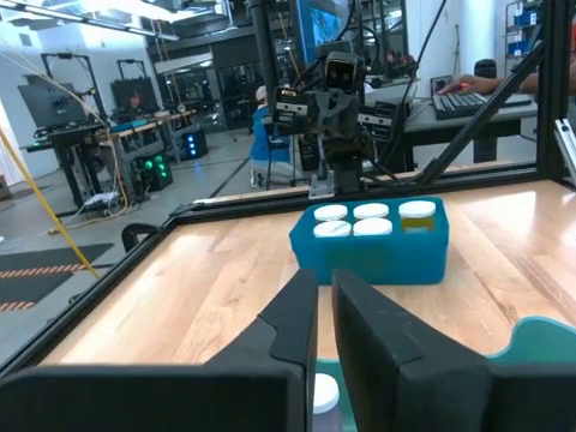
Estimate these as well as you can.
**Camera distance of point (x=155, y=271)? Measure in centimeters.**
60.2 centimeters

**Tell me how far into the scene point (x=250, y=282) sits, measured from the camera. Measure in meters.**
0.517 meters

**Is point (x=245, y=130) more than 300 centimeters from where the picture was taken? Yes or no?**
yes

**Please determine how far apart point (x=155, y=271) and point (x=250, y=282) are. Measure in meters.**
0.178 meters

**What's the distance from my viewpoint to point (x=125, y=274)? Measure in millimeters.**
603 millimeters

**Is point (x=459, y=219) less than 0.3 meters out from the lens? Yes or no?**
no

